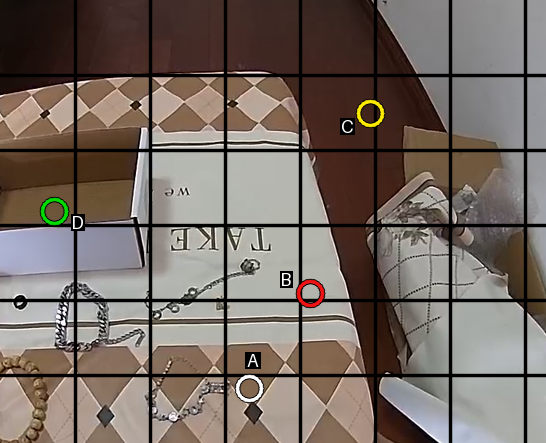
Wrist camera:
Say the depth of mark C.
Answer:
137.6 cm
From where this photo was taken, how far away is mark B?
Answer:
43.2 cm
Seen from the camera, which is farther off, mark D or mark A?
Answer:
mark D
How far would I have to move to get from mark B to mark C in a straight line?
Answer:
105.5 cm
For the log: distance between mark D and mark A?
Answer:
27.2 cm
